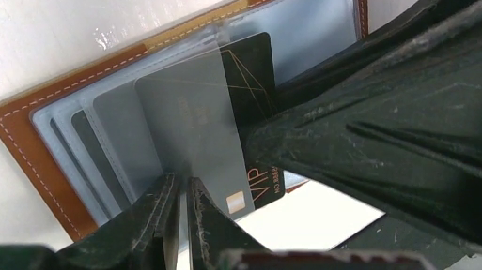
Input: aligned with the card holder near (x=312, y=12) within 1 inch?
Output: nope
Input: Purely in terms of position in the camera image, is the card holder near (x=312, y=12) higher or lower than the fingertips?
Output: higher
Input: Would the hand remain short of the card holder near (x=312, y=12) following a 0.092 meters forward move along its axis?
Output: nope
